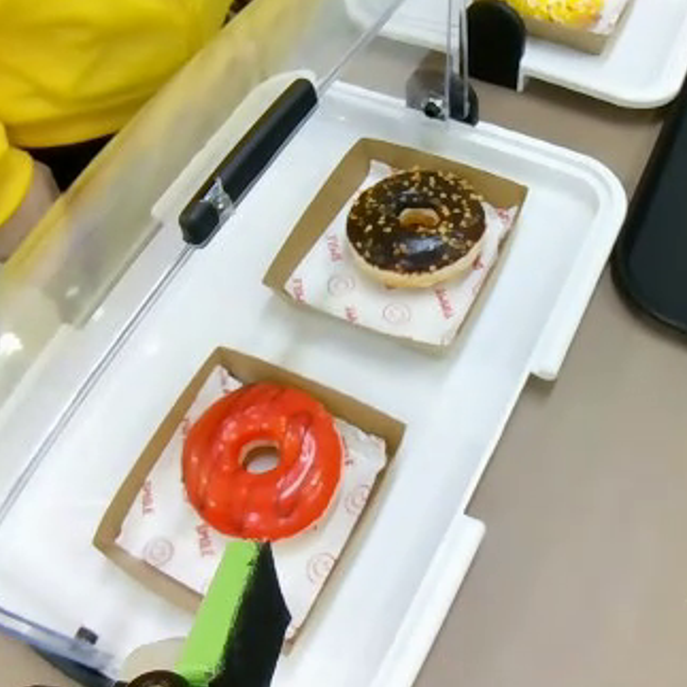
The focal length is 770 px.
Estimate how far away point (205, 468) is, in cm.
40.7
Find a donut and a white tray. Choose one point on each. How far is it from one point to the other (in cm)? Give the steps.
Donut: pixel (275, 505), depth ~ 39.8 cm
White tray: pixel (341, 681), depth ~ 37.6 cm
Difference in the image plane ~ 9.9 cm
Depth difference = 39.8 - 37.6 = 2.2 cm
Distance = sqrt(difference in the image plane**2 + depth difference**2) = sqrt(9.9**2 + 2.2**2) = 10.1 cm
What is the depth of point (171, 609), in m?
0.399
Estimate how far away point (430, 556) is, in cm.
41.0
